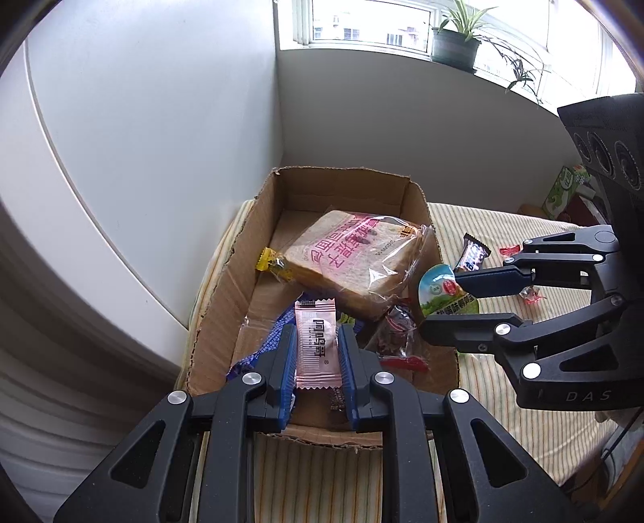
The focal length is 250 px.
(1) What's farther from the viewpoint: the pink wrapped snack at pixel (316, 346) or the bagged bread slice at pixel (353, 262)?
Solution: The more distant is the bagged bread slice.
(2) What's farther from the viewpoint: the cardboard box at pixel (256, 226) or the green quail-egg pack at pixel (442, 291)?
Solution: The more distant is the cardboard box.
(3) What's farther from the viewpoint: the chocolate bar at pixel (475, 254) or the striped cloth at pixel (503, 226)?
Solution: The more distant is the striped cloth.
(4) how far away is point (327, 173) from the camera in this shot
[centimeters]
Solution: About 26.8 centimeters.
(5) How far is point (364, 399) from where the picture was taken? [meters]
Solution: Depth: 0.072 meters.
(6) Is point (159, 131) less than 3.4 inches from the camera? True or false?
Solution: False.
